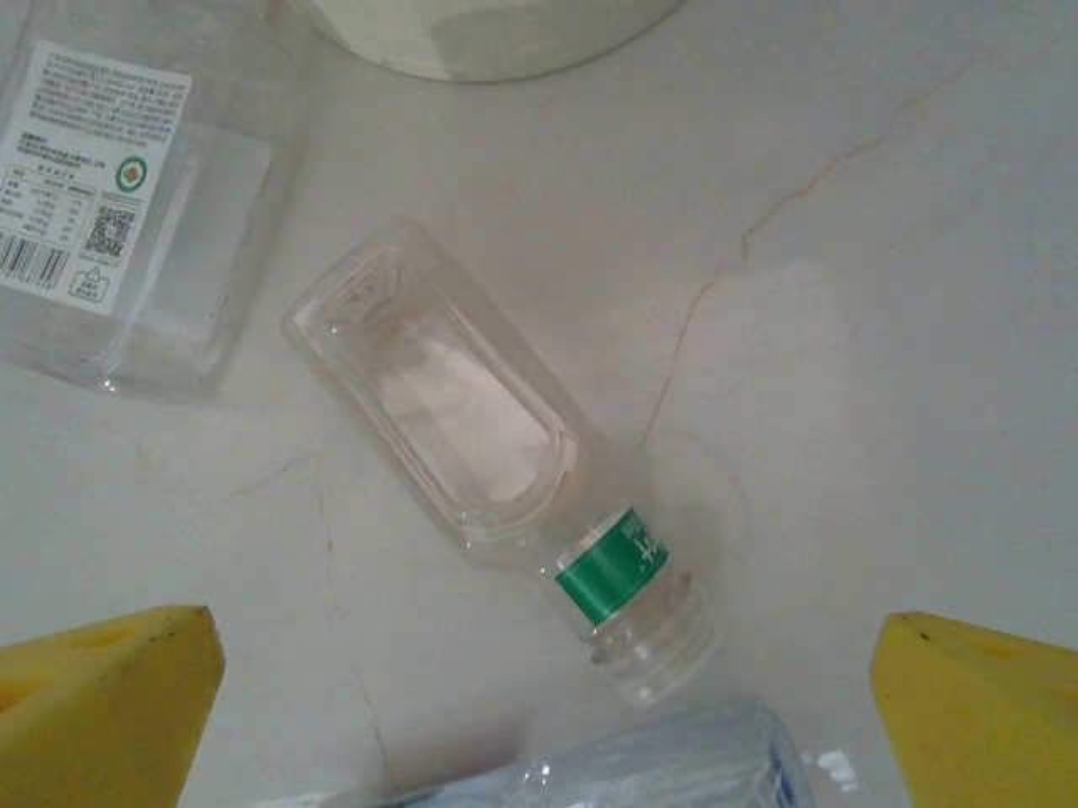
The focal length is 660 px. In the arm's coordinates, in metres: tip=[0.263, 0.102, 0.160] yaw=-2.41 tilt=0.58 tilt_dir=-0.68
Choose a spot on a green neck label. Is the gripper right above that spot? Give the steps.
Green neck label: at (615, 568)
Where the gripper would land: (578, 556)
Gap right in the picture ≈ 0.011 m
Gap up in the picture ≈ -0.003 m
Picture right, in the arm's axes = (cos(yaw), sin(yaw)) = (cos(-2.41), sin(-2.41)) = (-0.744, -0.668)
Picture up, in the arm's axes = (-sin(yaw), cos(yaw)) = (0.668, -0.744)
Move = gap right × picture right + gap up × picture up = 0.011 × (-0.744, -0.668) + (-0.003) × (0.668, -0.744) = (-0.010, -0.005) m
Target = tip + move = (0.263, 0.102) + (-0.010, -0.005) = (0.253, 0.097) m
Distance to move = √((-0.010)² + (-0.005)²) = 0.011 m
Lined up (within 0.02 m)? 0.011 < 0.02, so yes
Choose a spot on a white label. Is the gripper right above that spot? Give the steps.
White label: at (88, 138)
Where the gripper would land: (578, 556)
Gap right in the picture ≈ -0.164 m
Gap up in the picture ≈ 0.135 m
Picture right, in the arm's axes = (cos(yaw), sin(yaw)) = (cos(-2.41), sin(-2.41)) = (-0.744, -0.668)
Picture up, in the arm's axes = (-sin(yaw), cos(yaw)) = (0.668, -0.744)
Move = gap right × picture right + gap up × picture up = -0.164 × (-0.744, -0.668) + 0.135 × (0.668, -0.744) = (0.212, 0.009) m
Target = tip + move = (0.263, 0.102) + (0.212, 0.009) = (0.475, 0.111) m
Distance to move = √(0.212² + 0.009²) = 0.212 m
Lined up (within 0.02 m)? 0.212 ≥ 0.02, so no
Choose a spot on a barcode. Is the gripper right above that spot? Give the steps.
Barcode: at (27, 261)
Where the gripper would land: (578, 556)
Gap right in the picture ≈ -0.182 m
Gap up in the picture ≈ 0.094 m
Picture right, in the arm's axes = (cos(yaw), sin(yaw)) = (cos(-2.41), sin(-2.41)) = (-0.744, -0.668)
Picture up, in the arm's axes = (-sin(yaw), cos(yaw)) = (0.668, -0.744)
Move = gap right × picture right + gap up × picture up = -0.182 × (-0.744, -0.668) + 0.094 × (0.668, -0.744) = (0.198, 0.052) m
Target = tip + move = (0.263, 0.102) + (0.198, 0.052) = (0.461, 0.154) m
Distance to move = √(0.198² + 0.052²) = 0.205 m
Lined up (within 0.02 m)? 0.205 ≥ 0.02, so no
